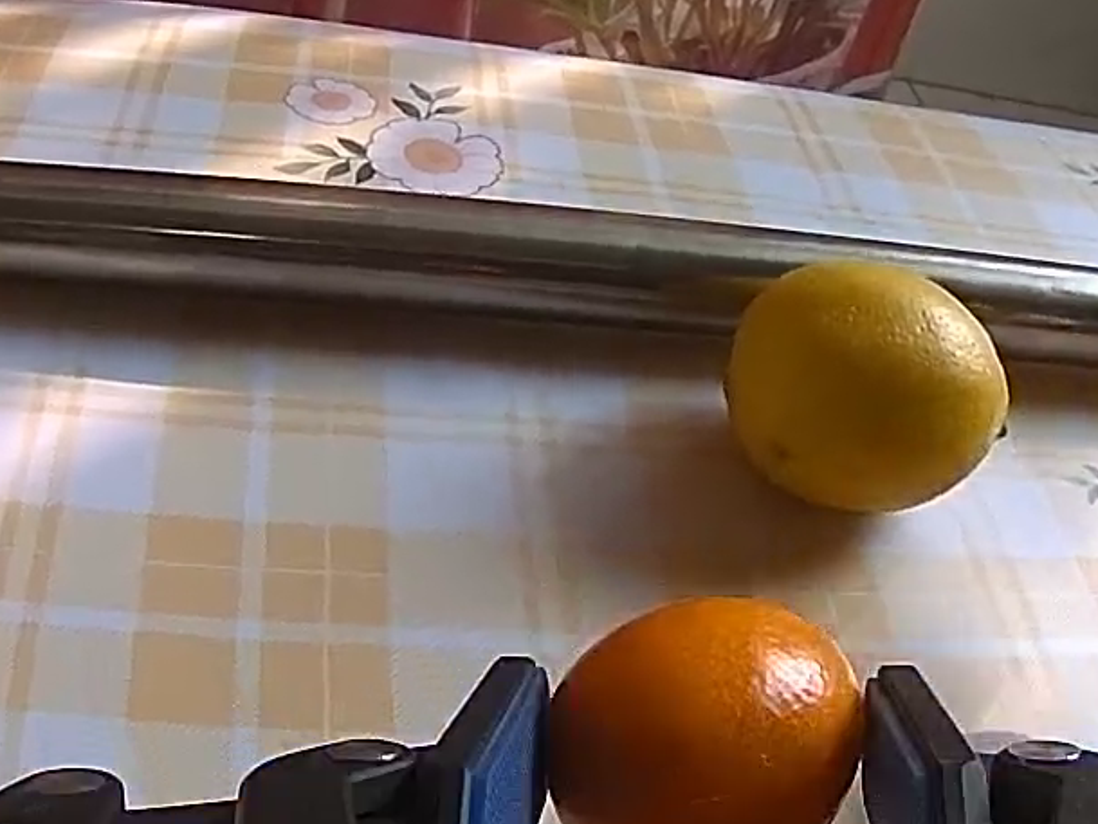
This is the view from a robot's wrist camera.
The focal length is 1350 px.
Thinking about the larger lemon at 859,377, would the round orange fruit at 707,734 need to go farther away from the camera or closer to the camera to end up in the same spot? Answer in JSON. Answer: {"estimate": "farther"}
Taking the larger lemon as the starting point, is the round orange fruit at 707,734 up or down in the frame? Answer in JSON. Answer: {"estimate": "down"}
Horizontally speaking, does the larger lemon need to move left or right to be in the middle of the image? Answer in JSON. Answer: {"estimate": "left"}
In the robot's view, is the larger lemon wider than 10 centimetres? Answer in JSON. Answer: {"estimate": false}
